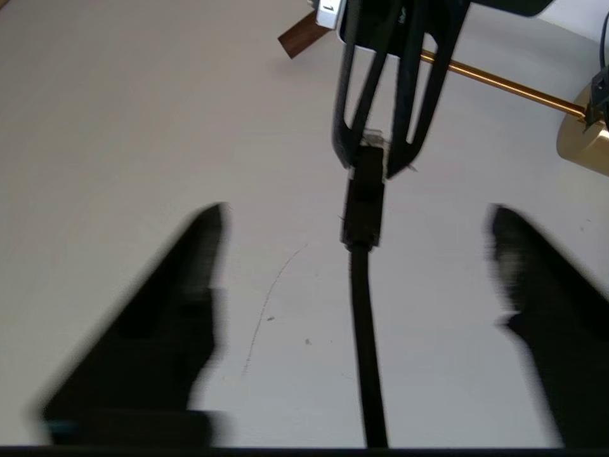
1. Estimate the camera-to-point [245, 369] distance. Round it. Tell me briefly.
42 centimeters from the camera.
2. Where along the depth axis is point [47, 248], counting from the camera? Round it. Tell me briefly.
Approximately 46 centimeters.
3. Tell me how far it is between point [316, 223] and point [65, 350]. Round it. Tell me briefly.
Just about 30 centimeters.
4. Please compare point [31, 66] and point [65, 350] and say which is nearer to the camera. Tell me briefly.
point [65, 350]
